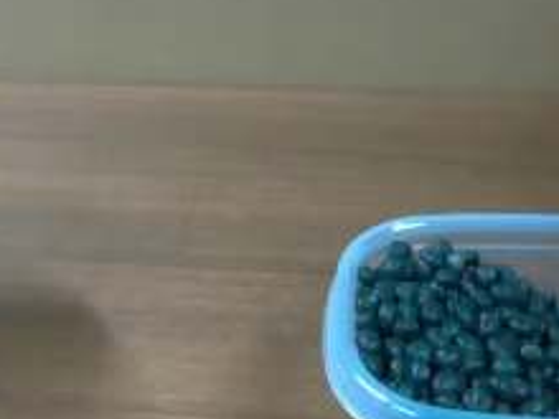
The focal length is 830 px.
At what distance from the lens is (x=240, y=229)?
47.0cm

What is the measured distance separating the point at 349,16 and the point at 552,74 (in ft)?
0.530

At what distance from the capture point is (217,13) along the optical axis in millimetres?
610

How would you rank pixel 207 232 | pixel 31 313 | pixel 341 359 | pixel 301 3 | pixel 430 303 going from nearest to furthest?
pixel 341 359 < pixel 430 303 < pixel 31 313 < pixel 207 232 < pixel 301 3

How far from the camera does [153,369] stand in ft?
1.241

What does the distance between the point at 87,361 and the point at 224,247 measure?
103 mm

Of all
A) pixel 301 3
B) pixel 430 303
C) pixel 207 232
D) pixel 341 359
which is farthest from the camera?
pixel 301 3

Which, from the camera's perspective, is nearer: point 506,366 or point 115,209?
point 506,366

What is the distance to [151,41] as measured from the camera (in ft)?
2.059

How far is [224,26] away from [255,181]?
15.9 cm

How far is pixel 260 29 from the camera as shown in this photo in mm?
613

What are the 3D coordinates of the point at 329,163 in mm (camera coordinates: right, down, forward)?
(33, -30, 531)

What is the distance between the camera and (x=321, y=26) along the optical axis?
0.607 m

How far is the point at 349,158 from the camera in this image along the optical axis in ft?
1.761

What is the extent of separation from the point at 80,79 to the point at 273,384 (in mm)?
368

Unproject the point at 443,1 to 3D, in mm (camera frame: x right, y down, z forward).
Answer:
(121, -153, 587)

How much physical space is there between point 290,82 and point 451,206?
20.0 cm

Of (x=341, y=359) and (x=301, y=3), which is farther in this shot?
(x=301, y=3)

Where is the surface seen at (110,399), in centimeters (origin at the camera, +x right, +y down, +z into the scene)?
(-7.0, 7.9, 36.4)

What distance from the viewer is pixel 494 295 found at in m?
0.317

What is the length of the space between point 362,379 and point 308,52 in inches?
15.59

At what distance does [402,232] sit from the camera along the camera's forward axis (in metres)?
0.333

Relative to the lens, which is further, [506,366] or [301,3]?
[301,3]
